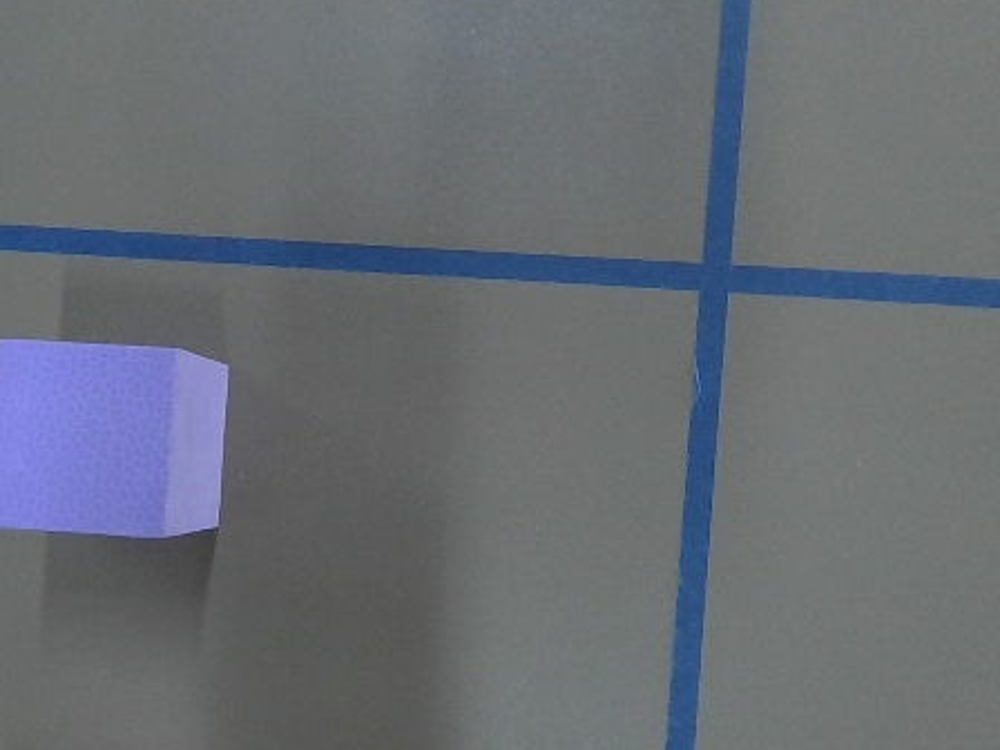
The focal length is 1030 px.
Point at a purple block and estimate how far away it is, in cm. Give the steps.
Location: (108, 431)
Edges: (100, 532), (113, 344)
Size in pixels = √((113 - 100)² + (532 - 344)²) = 188 px
Real size ≈ 5.9 cm
Distance = focal length × real size / size in pixels = 1030 × 5.9 / 188 = 32.3 cm
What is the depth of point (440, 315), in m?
0.378
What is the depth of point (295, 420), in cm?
38.2
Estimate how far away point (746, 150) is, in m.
0.369
